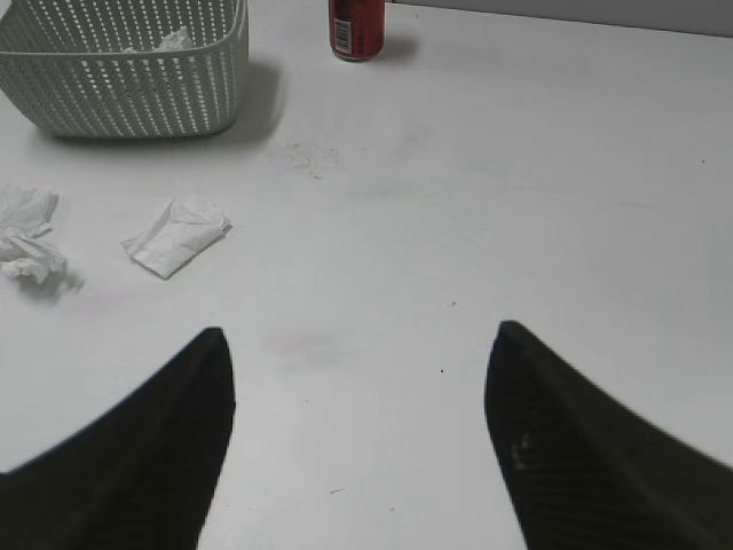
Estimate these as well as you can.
Q: How far laterally do the gripper fingers have to travel to be aligned with the basket at pixel <70, 77>? Round it. Tell me briefly.
A: For the basket at pixel <70, 77>: 21 cm to the left.
Q: The basket at pixel <70, 77> — how far ahead of the fingertips along the approach axis? Round it. Tell me briefly.
A: 34 cm.
